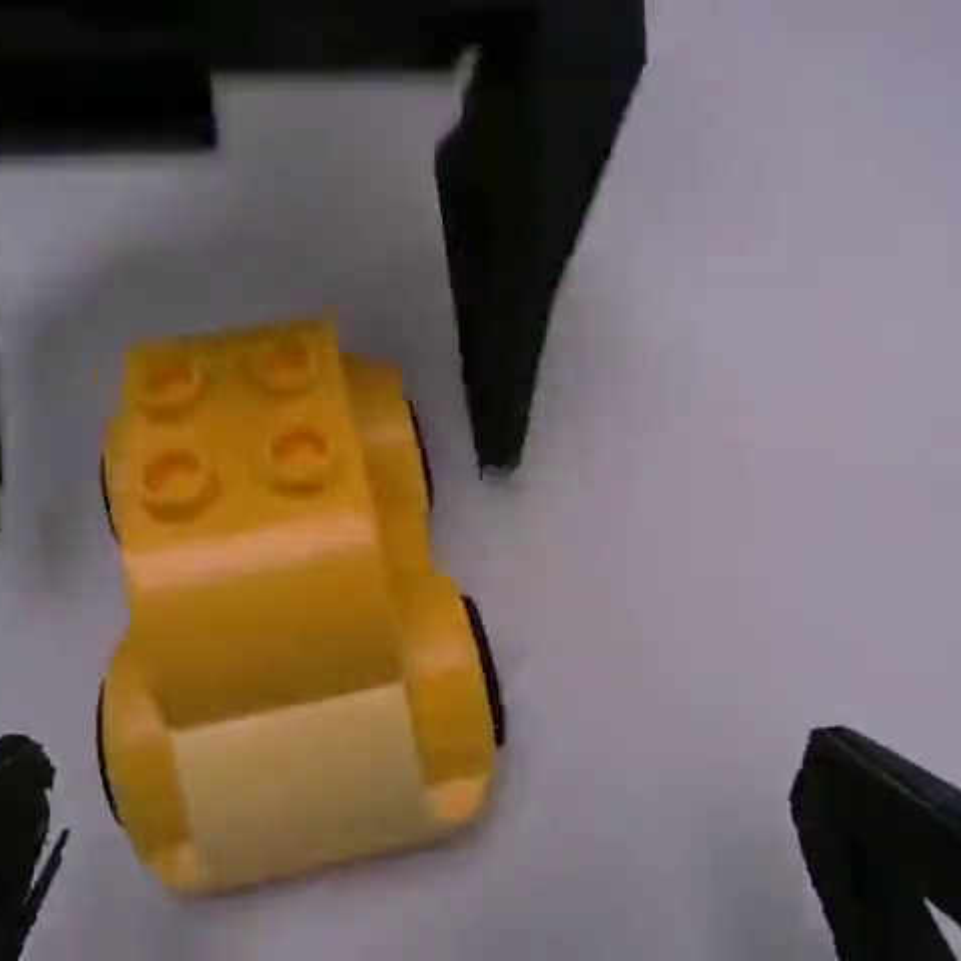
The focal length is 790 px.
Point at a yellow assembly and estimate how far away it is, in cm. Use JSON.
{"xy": [301, 711], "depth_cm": 11.0}
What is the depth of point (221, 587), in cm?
10.1
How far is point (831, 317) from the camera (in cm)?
20.1
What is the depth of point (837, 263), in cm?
21.2
